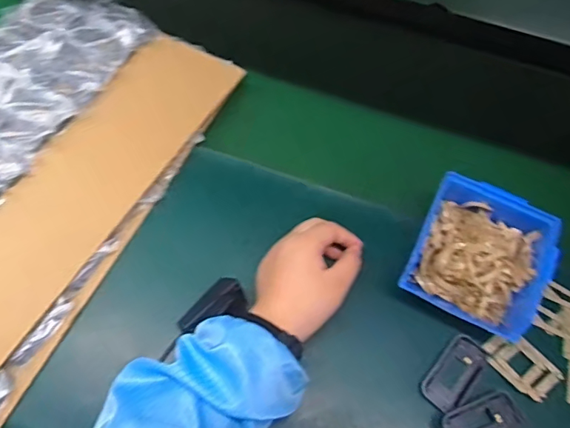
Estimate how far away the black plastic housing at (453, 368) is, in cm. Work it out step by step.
Opposite edges: (476, 342), (432, 405)
True size ≈ 7.5 cm
Size in pixels = √((476 − 432)² + (405 − 342)²) = 77 px
Focal length ≈ 490 px
Depth = focal length × true size / size in pixels = 490 × 7.5 / 77 = 47.7 cm
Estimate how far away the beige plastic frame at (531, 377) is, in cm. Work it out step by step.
Opposite edges: (491, 337), (550, 391)
True size ≈ 7.9 cm
Size in pixels = √((550 − 491)² + (391 − 337)²) = 80 px
Depth = focal length × true size / size in pixels = 490 × 7.9 / 80 = 48.4 cm
